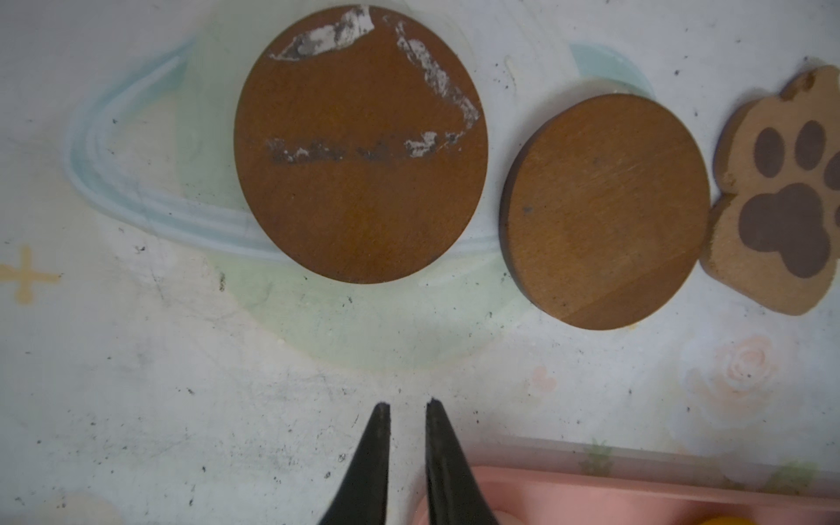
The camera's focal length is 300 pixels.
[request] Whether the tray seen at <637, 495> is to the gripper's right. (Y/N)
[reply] Y
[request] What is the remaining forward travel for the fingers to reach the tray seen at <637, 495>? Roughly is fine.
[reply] 3 cm
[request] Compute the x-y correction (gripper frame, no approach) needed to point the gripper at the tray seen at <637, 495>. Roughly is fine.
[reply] right: 14 cm, down: 11 cm
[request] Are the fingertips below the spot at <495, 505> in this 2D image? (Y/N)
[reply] N
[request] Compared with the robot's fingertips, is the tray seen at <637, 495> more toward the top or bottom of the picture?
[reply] bottom
